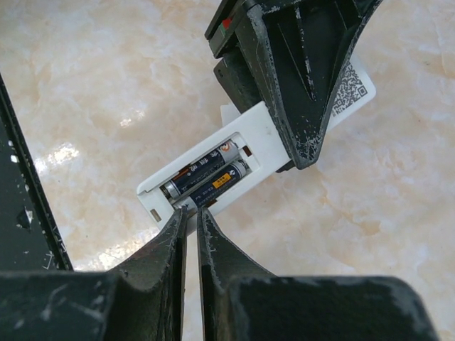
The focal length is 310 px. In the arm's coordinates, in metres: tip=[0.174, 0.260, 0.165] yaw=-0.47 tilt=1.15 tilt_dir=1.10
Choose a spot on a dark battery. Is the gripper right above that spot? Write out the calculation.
Dark battery: pixel (199, 170)
Spot straight below the gripper: (193, 238)
Offset right in the picture: about 0.003 m
Offset up in the picture: about 0.022 m
Picture right, in the arm's axes = (cos(yaw), sin(yaw)) = (cos(-0.47), sin(-0.47)) = (0.892, -0.453)
Picture up, in the arm's axes = (-sin(yaw), cos(yaw)) = (0.453, 0.892)
Move = offset right * picture right + offset up * picture up = 0.003 * (0.892, -0.453) + 0.022 * (0.453, 0.892) = (0.013, 0.018) m
Goal = tip + move = (0.174, 0.260) + (0.013, 0.018) = (0.187, 0.278) m
Length of the move = sqrt(0.013^2 + 0.018^2) = 0.022 m
Lined up (within 0.02 m)? 0.022 >= 0.02, so no
